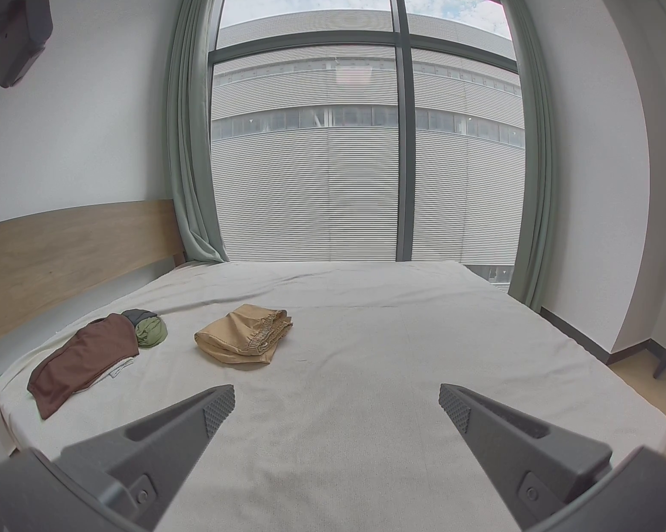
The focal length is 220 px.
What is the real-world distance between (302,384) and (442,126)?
167.6 centimetres

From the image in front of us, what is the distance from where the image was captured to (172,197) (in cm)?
131.5

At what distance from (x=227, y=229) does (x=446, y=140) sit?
165.0 cm

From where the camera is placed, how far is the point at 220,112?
132.8cm

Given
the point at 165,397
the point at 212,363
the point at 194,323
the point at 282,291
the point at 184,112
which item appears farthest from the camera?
the point at 184,112

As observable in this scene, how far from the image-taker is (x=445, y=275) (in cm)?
113.9

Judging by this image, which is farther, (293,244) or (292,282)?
(293,244)

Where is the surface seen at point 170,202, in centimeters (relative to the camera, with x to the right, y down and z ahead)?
(-113.7, -45.4, 131.5)

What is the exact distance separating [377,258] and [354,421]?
131.0 cm

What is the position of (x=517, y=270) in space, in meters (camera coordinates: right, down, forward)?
(1.364, 0.016, 1.340)

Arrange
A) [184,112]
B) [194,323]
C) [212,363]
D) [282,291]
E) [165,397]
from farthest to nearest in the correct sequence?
[184,112]
[282,291]
[194,323]
[212,363]
[165,397]

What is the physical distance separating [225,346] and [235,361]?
50mm

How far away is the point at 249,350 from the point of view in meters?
0.499

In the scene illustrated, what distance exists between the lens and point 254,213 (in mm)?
1486

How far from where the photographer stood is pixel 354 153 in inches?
55.70

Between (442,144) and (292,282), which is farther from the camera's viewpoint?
(442,144)

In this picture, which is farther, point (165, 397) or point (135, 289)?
point (135, 289)

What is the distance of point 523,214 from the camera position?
125.2cm

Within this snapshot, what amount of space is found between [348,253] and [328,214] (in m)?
0.305

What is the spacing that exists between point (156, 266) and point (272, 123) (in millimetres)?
1229

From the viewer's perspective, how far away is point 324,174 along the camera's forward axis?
1.444 metres

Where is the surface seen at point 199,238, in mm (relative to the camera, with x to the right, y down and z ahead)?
(-912, -193, 1380)

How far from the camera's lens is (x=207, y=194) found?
134.7cm
